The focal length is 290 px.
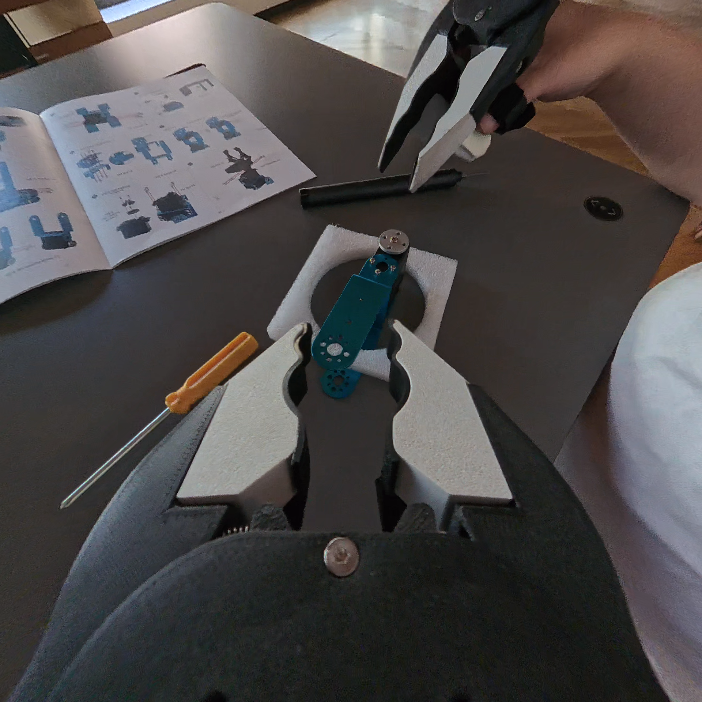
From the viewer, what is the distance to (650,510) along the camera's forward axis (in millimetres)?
173

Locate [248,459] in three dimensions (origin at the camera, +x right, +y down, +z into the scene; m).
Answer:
(-0.025, 0.026, 0.071)

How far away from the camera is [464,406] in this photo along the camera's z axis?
8.5 cm

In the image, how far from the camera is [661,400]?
172 mm

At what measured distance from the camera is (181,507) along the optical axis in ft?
0.20

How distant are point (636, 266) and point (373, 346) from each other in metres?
0.25

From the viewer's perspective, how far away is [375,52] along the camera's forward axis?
2.66 metres

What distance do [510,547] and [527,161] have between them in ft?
1.28

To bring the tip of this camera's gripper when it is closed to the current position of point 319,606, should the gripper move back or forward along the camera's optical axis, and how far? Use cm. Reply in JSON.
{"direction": "back", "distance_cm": 10.8}

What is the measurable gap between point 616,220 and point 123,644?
0.41 m

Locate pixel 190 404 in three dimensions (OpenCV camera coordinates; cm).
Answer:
(-10.6, 3.5, 19.5)

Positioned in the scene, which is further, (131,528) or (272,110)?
(272,110)

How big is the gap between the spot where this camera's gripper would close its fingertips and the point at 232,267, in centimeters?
15.5

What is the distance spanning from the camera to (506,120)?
0.24 metres

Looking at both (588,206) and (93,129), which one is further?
(93,129)

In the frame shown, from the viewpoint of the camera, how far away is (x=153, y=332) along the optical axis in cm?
22.6

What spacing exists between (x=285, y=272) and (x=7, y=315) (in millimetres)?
220

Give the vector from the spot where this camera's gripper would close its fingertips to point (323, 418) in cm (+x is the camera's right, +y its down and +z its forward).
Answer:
(-1.8, 6.0, 4.6)

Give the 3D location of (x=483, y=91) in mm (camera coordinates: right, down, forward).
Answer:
(94, -185, 210)

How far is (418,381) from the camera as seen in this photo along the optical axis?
0.10 meters

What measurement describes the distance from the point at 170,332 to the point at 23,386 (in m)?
0.10

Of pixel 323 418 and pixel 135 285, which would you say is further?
pixel 135 285

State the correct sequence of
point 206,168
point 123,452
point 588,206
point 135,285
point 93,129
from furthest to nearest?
point 93,129
point 206,168
point 588,206
point 135,285
point 123,452

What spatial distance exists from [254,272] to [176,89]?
329 millimetres

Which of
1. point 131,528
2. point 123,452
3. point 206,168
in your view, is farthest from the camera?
point 206,168

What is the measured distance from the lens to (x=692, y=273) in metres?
0.21

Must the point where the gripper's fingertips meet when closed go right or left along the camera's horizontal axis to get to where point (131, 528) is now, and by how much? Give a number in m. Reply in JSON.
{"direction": "left", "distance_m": 0.043}
